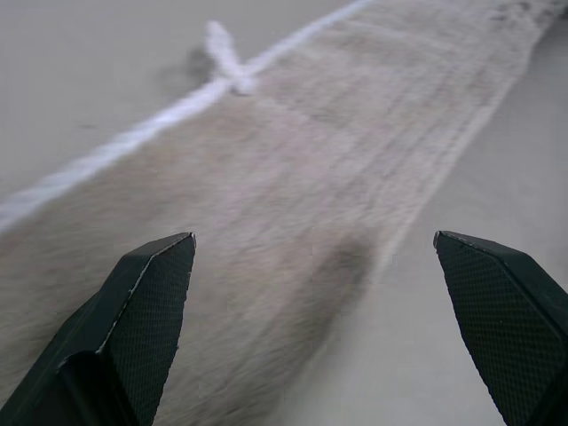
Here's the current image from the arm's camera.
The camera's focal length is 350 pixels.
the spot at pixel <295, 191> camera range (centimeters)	14.3
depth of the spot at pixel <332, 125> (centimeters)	16.8
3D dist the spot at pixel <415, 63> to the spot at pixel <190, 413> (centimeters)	21.3
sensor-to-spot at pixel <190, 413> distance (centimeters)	9.7
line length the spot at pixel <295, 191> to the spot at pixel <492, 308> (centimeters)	8.5
